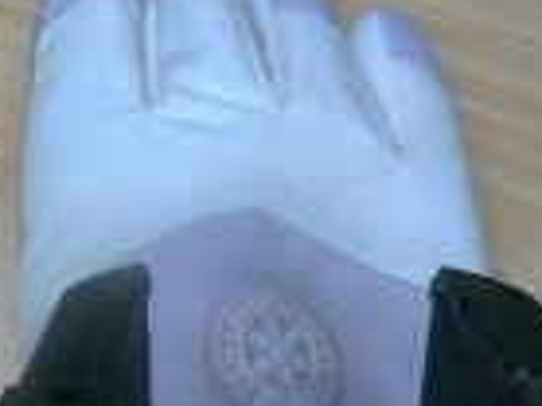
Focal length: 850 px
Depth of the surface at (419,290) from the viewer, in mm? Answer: 181
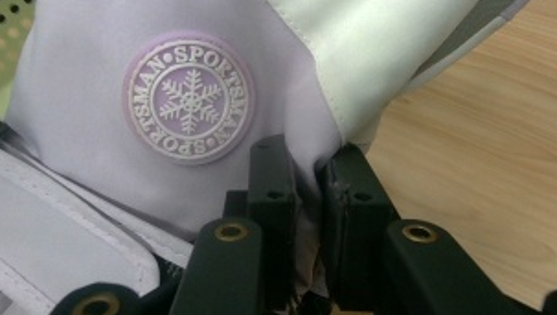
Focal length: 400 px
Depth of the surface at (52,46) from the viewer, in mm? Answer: 89
